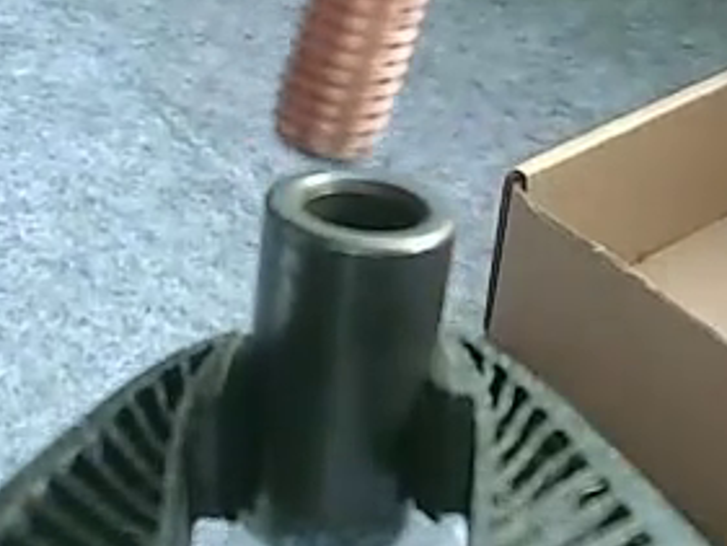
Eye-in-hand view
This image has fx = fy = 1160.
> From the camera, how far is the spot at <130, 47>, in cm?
~38.7 cm
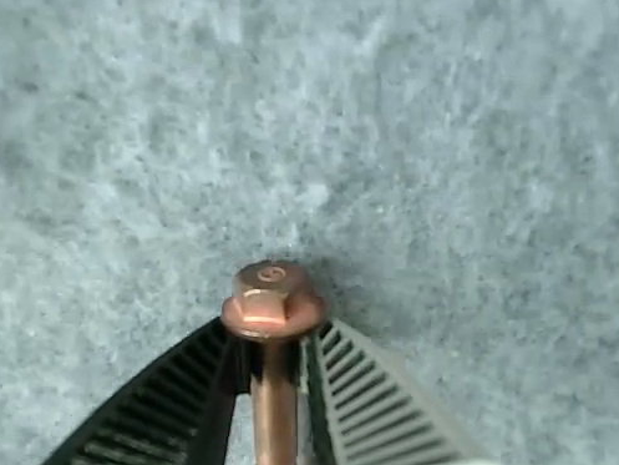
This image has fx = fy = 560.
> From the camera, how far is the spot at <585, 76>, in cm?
~10.2 cm
